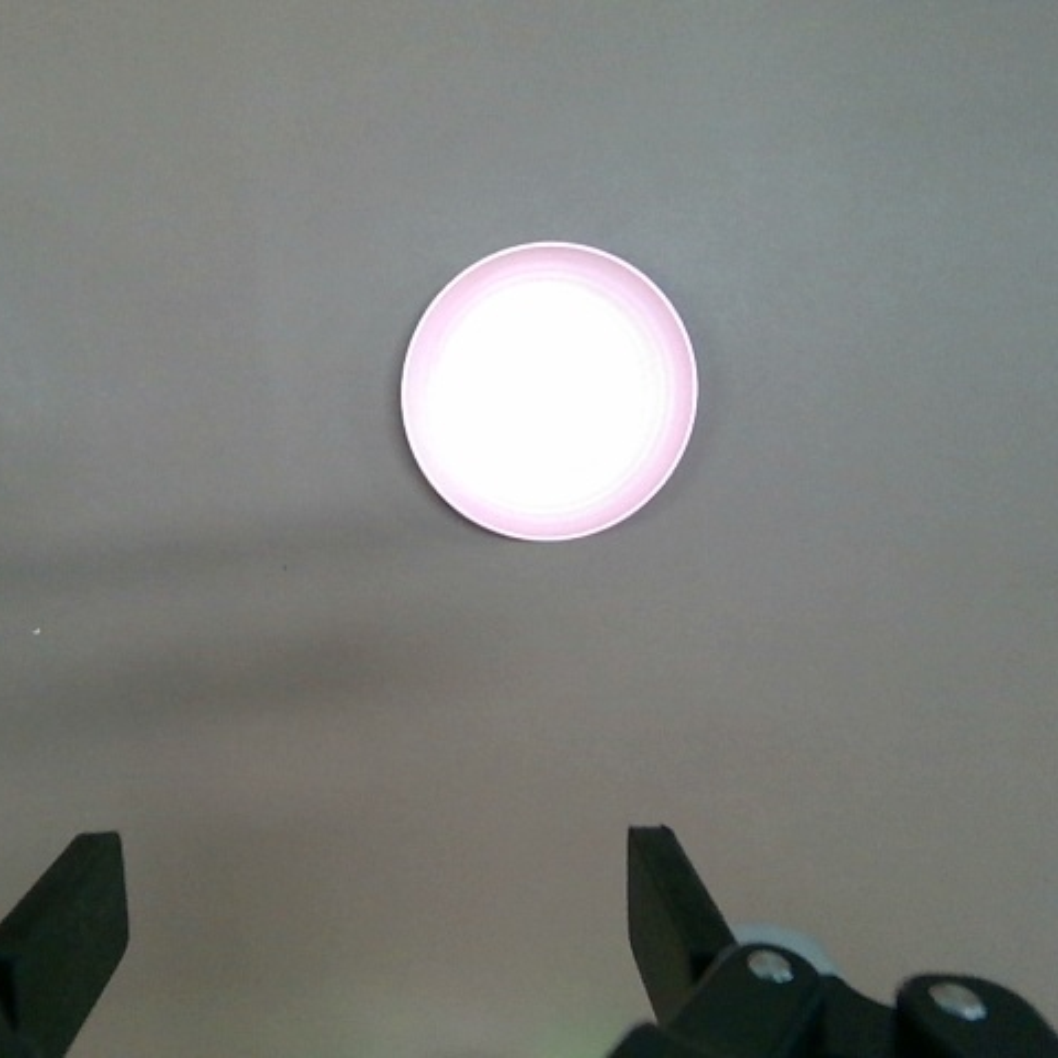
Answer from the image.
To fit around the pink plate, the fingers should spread 19.4 centimetres.
